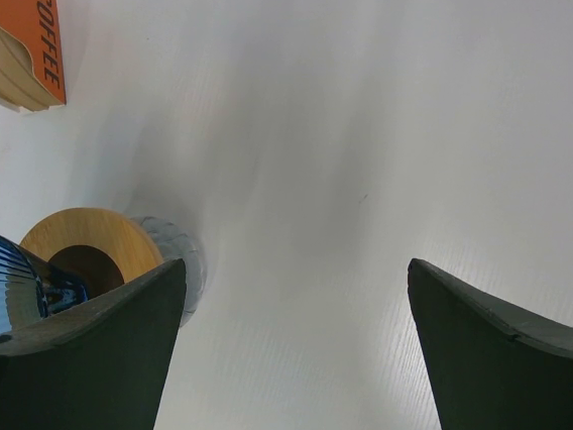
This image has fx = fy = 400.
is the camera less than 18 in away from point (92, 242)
yes
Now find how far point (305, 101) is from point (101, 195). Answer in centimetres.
21.9 cm
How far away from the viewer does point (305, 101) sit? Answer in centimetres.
35.5 cm
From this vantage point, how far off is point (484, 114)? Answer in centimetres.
32.1 cm
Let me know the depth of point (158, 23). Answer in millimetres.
391 mm
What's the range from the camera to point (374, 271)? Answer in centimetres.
33.3 cm
